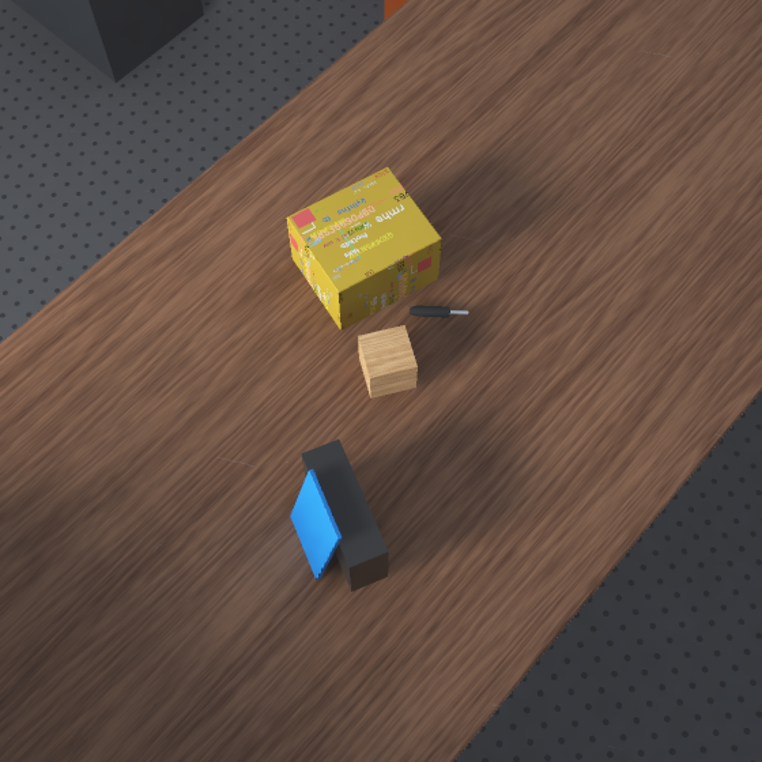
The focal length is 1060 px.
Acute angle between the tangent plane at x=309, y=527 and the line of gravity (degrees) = 15
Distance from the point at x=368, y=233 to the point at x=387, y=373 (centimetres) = 13.2
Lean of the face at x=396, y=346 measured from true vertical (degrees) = 90
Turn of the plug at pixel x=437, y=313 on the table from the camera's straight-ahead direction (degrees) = 88
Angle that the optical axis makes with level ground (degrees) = 65
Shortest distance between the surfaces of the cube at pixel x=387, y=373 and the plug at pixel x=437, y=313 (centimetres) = 3.3
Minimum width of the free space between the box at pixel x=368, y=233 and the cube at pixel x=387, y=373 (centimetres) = 3.3
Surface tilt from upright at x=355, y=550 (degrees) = 90
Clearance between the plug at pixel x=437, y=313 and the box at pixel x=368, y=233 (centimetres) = 1.5
